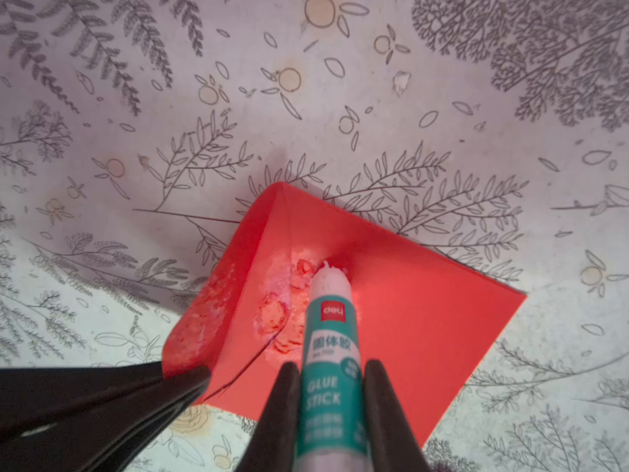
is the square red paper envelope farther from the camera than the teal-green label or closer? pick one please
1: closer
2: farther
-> 2
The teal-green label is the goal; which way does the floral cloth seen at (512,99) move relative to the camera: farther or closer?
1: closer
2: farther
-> 1
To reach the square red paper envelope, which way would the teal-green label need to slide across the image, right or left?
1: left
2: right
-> 2
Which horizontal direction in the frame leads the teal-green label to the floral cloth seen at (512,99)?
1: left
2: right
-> 2
